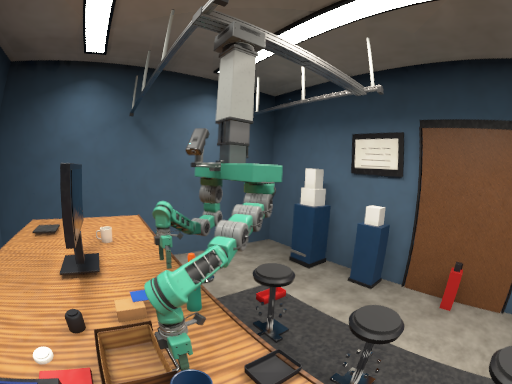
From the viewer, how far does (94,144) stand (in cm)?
298.5

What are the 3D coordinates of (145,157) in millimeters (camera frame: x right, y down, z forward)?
(-1814, -566, 3530)

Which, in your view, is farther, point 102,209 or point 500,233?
point 102,209

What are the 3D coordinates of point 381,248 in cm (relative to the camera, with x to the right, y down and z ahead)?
(175.9, 79.2, 289.9)

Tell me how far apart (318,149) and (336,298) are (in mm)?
2614

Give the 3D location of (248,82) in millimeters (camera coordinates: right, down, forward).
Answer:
(-41, -597, 1183)

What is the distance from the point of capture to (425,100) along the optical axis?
2519mm

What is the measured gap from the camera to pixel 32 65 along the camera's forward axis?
6.786 feet

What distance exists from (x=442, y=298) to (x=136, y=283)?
3.249 m

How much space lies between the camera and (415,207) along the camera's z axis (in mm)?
2764

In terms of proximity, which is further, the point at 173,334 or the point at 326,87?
the point at 326,87

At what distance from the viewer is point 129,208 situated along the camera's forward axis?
11.296 ft

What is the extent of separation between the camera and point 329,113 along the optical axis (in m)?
3.914

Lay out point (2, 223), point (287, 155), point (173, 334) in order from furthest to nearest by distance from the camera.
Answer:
point (287, 155), point (2, 223), point (173, 334)

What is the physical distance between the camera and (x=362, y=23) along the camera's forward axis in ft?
6.366

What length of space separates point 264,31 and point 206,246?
153.71 inches

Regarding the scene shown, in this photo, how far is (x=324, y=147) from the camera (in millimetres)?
4052

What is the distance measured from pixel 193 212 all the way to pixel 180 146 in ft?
3.972

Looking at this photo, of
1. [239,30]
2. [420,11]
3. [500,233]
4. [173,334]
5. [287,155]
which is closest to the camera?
[173,334]

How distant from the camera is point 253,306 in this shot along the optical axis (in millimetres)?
2493

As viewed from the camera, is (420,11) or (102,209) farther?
(102,209)

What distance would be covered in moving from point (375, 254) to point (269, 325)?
178.4 centimetres

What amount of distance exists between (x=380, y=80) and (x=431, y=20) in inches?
61.78
